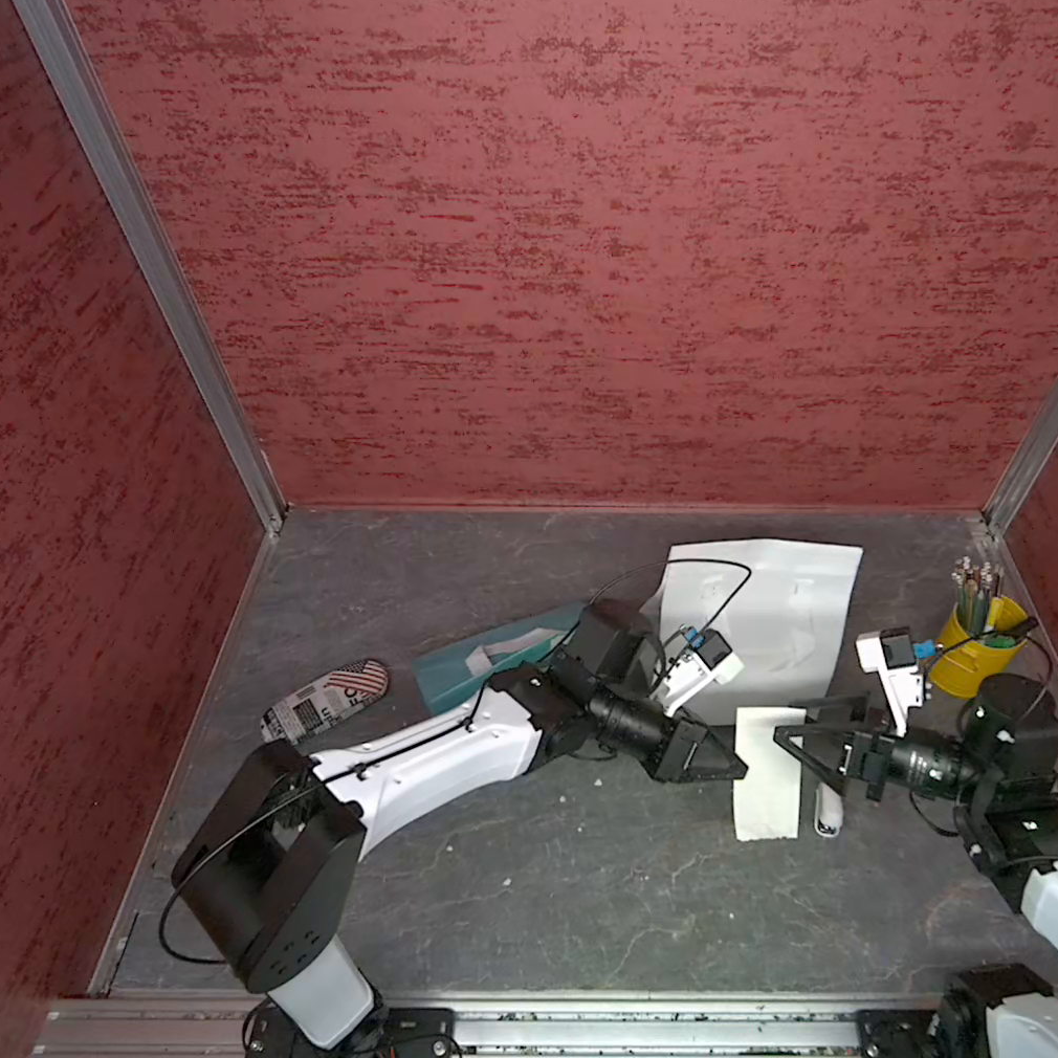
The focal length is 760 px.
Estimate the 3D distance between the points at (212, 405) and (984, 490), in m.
1.188
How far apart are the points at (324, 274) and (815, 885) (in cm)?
94.7
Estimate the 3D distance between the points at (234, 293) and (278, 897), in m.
0.819
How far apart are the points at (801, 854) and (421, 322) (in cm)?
82.0
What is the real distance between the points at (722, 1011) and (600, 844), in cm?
21.5
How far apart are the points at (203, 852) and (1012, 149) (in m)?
1.024
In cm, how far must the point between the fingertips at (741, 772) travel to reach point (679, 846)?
19.4
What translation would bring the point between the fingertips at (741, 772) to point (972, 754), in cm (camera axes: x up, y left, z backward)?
4.2, -17.5, 11.0
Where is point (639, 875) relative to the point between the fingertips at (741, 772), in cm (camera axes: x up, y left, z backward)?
-14.8, 9.5, -12.1
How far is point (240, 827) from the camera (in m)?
0.444
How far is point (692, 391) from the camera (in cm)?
108.0
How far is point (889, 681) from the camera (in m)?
0.674
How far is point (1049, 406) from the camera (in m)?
1.083
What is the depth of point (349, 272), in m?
0.951
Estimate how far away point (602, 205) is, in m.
0.879
